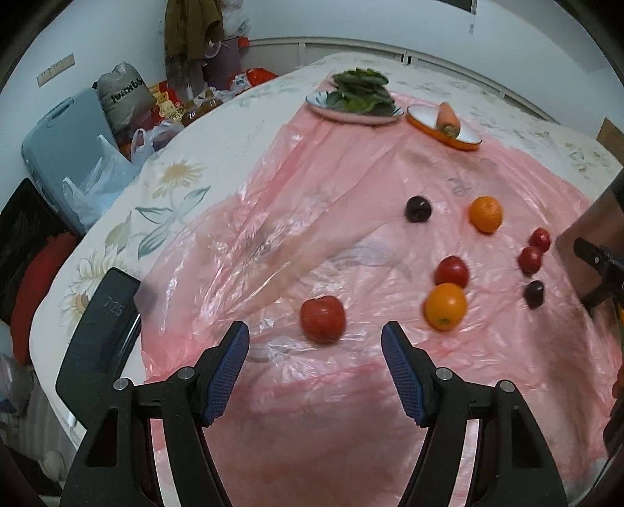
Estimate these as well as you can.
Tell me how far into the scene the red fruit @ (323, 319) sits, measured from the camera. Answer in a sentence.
From the lens, the red fruit @ (323, 319) is about 0.152 m away.

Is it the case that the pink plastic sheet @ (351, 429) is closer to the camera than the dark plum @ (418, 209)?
Yes

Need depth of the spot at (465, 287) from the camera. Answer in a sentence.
Along the camera's viewing axis, the spot at (465, 287) is 0.183 m out.

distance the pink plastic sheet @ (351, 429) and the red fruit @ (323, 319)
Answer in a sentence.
Measured point to point, the pink plastic sheet @ (351, 429) and the red fruit @ (323, 319) are 0.076 m apart.

